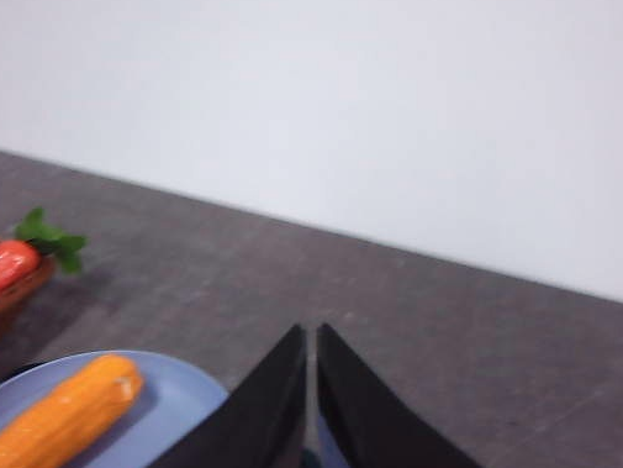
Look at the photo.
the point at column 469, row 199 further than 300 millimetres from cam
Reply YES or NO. YES.
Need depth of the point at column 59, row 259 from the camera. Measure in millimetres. That's 530 millimetres.
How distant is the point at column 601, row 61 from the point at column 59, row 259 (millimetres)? They're about 609 millimetres apart.
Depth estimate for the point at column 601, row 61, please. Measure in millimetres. It's 618 millimetres away.
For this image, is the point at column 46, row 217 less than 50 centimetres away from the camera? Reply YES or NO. NO.
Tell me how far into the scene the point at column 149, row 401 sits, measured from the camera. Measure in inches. The camera is 17.9 inches from the point at column 149, row 401.
